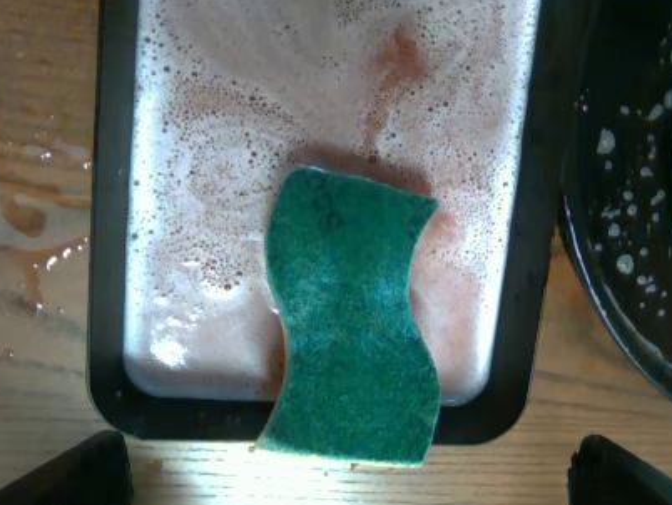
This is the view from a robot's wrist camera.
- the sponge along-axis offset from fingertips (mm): 128
